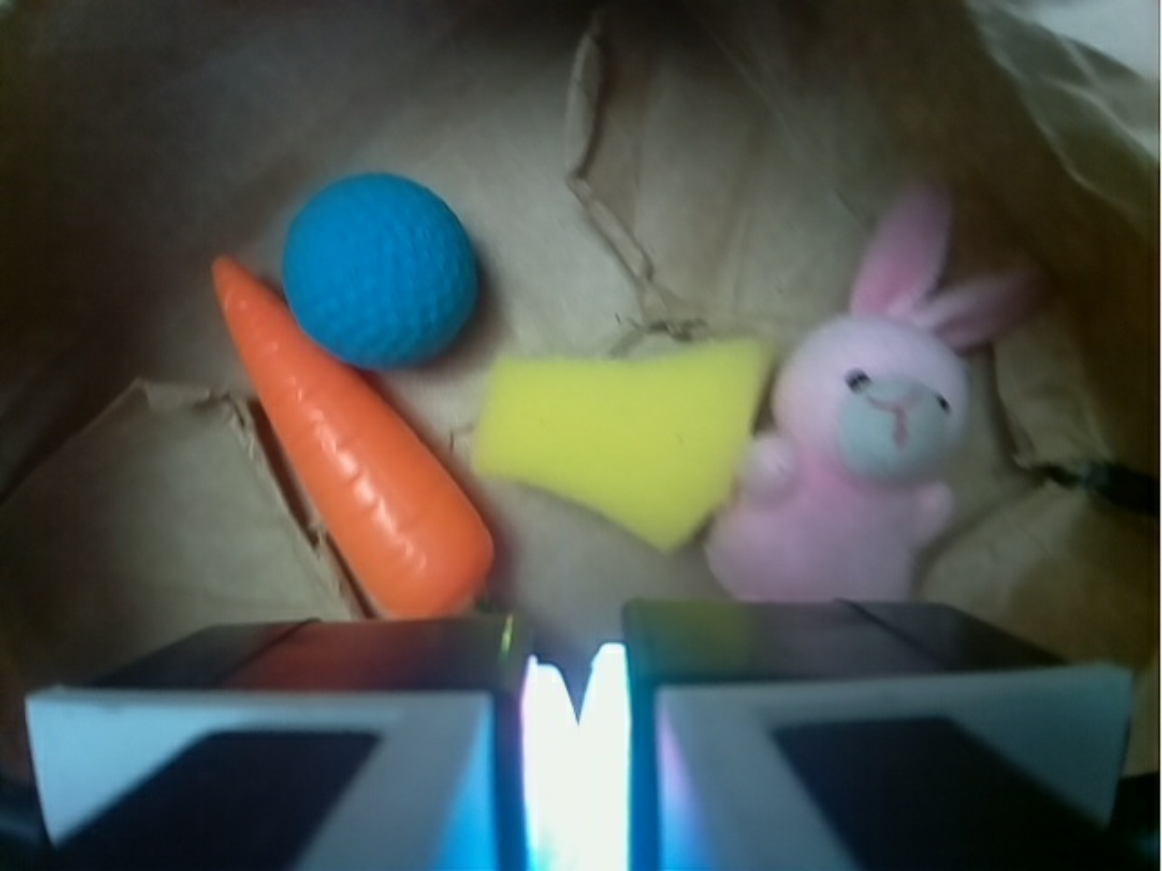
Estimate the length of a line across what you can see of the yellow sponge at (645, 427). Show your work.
Real size ≈ 5.1 cm
Endpoints: (491, 384), (739, 454)
Apparent size = √((739 − 491)² + (454 − 384)²) = 258 px
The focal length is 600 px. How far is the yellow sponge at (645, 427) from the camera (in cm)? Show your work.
Depth = focal length × real size / apparent size = 600 × 5.1 / 258 = 11.9 cm
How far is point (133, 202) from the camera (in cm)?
12.6
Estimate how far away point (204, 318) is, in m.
0.140
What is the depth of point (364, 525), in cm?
12.4
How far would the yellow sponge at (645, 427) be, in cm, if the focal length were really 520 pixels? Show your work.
Depth = focal length × real size / apparent size = 520 × 5.1 / 258 = 10.3 cm
